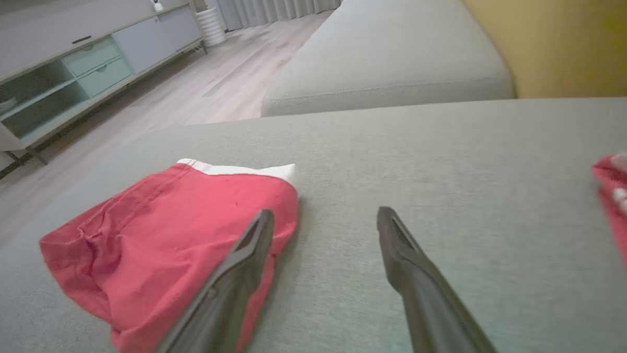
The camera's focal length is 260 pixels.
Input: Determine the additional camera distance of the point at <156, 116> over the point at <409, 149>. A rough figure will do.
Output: 150cm.
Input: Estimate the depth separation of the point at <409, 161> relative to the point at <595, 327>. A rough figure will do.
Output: 14cm.
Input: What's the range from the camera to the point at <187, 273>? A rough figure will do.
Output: 16cm.
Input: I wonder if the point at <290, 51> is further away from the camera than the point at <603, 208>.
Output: Yes.
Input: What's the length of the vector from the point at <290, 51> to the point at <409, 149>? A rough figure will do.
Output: 223cm.
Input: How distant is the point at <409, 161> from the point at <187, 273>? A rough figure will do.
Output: 22cm.
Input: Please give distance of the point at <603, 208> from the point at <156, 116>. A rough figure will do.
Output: 209cm.
